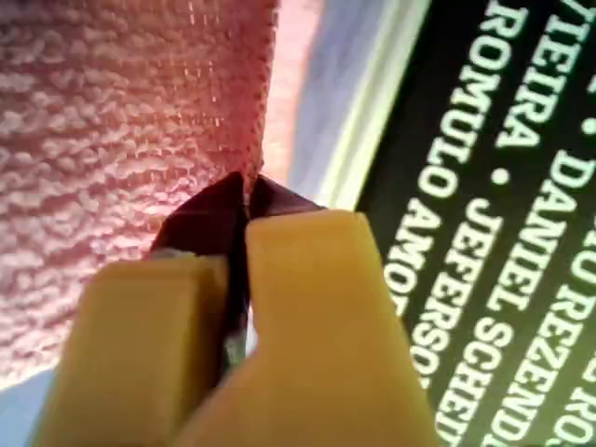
Prompt: Can you tell how far pixel (512, 237) is from the camera?
1. 105 millimeters
2. 56 millimeters
3. 365 millimeters
4. 196 millimeters
Response: 3.

Prompt: Checking: how far is pixel (512, 237) from pixel (563, 359)?
1. 103 millimeters
2. 469 millimeters
3. 171 millimeters
4. 283 millimeters
Response: 1.

Prompt: Give me the depth of pixel (437, 173).
1. 226 millimeters
2. 625 millimeters
3. 376 millimeters
4. 1038 millimeters
Response: 3.

Prompt: Distance of pixel (437, 173) relative to pixel (548, 331)?
1. 406 millimeters
2. 150 millimeters
3. 247 millimeters
4. 92 millimeters
Response: 2.

Prompt: Find the distance between pixel (486, 135) and the camera.
1. 749 millimeters
2. 360 millimeters
Response: 2.

Prompt: Find the distance between pixel (563, 359) and the camera.
1. 223 millimeters
2. 82 millimeters
3. 135 millimeters
4. 367 millimeters
Response: 4.

